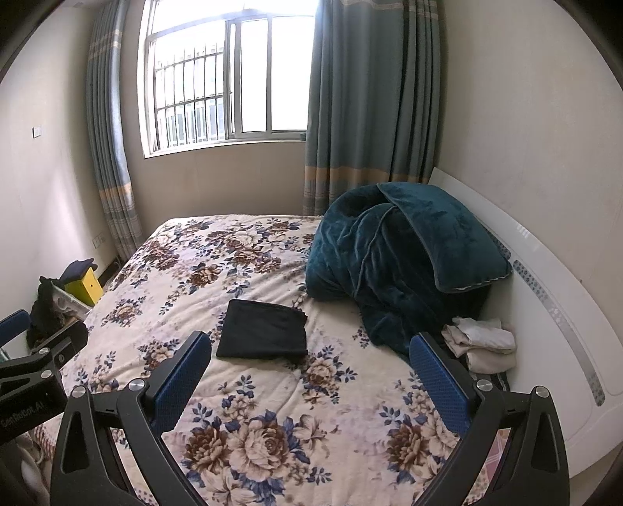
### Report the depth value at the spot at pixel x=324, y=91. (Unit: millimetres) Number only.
1192

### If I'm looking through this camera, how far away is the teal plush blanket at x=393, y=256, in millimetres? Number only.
988

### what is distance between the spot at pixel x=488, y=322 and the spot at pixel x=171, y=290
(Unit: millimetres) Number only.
1506

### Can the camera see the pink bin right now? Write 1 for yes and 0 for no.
0

